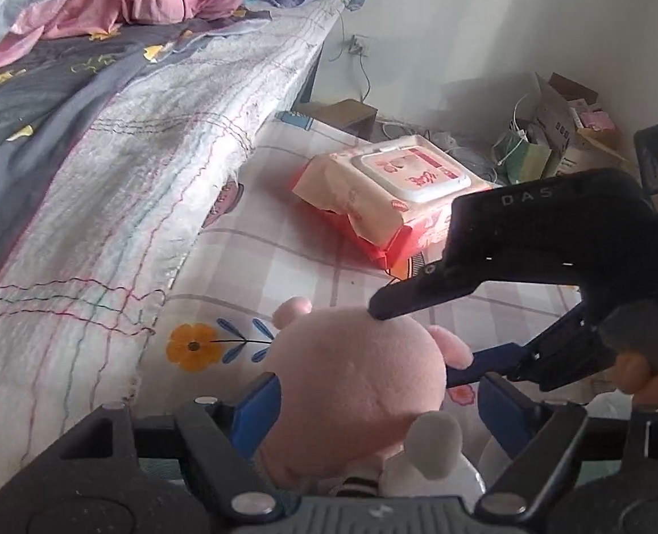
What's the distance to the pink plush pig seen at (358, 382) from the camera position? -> About 18 centimeters.
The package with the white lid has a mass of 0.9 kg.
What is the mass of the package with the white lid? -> 0.9 kg
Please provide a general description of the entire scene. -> A pink plush toy with small rounded ears sits in front of a dark gripper, and another black device marked "DAS" reaches in from the right to touch it. Behind the toy, a red and pale package with a white lid lies on a checked cloth with floral designs. A bed with light and dark coverings stands on the left, and cardboard boxes and cables are visible near the wall.
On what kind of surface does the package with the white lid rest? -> A checked fabric covering
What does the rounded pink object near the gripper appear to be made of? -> It appears to be made of soft plush fabric.
